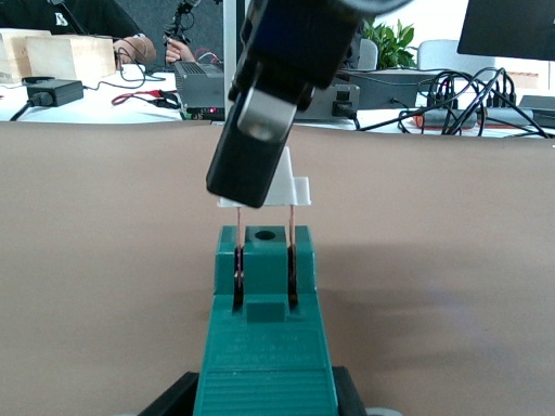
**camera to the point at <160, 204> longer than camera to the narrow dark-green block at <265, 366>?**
yes

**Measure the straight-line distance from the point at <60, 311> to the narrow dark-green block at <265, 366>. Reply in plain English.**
Around 12.5 cm, point to point.

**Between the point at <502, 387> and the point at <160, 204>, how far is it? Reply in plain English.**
Somewhere around 25.8 cm.

